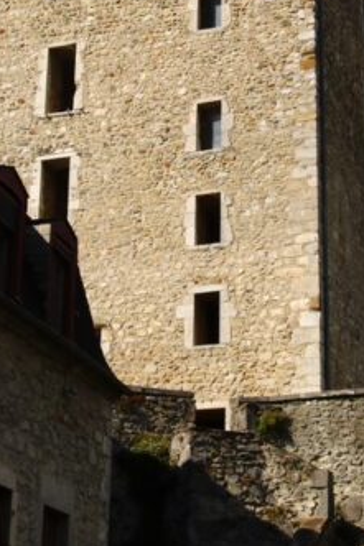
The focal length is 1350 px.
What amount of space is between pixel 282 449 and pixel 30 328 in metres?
6.94

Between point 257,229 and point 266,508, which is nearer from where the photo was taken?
point 266,508

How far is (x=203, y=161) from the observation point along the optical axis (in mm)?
23614

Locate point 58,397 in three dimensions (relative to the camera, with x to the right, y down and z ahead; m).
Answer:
(-1.21, 1.22, 13.46)

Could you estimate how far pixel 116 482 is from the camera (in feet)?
58.6

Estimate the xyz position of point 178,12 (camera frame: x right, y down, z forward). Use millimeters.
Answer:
(-63, -4791, 24694)

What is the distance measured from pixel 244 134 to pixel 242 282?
271 cm

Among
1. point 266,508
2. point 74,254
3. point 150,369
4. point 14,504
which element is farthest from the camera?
point 150,369

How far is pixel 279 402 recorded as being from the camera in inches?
770

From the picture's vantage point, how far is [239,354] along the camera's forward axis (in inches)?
872

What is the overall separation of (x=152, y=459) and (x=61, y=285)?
463cm

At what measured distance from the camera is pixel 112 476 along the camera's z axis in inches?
707

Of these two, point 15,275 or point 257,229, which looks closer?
point 15,275

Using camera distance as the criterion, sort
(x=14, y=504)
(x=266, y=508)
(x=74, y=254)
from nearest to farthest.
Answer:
(x=14, y=504) < (x=74, y=254) < (x=266, y=508)

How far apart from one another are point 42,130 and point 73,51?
178 cm

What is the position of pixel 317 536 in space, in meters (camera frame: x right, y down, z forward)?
(1.71, 3.33, 17.20)

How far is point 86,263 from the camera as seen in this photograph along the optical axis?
78.0 ft

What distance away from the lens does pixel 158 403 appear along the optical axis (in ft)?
65.9

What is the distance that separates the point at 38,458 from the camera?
508 inches

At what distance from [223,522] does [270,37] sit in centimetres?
957

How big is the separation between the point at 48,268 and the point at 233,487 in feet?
18.7

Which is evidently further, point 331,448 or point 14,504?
point 331,448

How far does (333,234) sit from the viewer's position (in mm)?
23045
